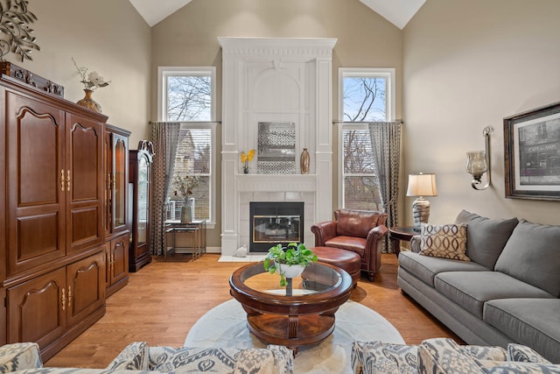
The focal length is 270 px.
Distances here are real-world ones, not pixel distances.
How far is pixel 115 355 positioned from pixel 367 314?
2.20 metres

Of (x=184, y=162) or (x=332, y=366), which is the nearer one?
(x=332, y=366)

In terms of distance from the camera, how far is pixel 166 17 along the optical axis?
4.98 m

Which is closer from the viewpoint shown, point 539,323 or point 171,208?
point 539,323

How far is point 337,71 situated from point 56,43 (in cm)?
413

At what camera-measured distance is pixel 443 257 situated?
2.81m

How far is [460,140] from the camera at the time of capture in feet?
11.6

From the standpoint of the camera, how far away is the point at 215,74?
502cm

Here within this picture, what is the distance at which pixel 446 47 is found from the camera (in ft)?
12.4

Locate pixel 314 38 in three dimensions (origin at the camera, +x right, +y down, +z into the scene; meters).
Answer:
(0.62, -2.64, 4.81)

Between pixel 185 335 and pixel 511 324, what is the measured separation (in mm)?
2390

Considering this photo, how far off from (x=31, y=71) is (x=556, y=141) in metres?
4.86

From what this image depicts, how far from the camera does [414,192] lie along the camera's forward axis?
3789mm

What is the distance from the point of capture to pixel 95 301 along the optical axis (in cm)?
256

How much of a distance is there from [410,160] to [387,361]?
456 cm

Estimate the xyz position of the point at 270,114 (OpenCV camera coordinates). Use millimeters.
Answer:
(-169, -1333, 4957)

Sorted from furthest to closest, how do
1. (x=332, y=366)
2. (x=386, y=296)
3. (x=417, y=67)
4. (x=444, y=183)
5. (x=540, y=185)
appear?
(x=417, y=67) > (x=444, y=183) > (x=386, y=296) > (x=540, y=185) > (x=332, y=366)

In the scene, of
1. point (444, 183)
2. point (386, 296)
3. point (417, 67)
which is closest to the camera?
point (386, 296)

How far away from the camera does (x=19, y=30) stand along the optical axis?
2.49m

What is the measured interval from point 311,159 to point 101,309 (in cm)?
369

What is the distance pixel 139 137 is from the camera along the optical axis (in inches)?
183

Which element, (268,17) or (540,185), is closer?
(540,185)

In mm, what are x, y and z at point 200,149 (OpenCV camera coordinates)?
(-1482, -704, 5055)
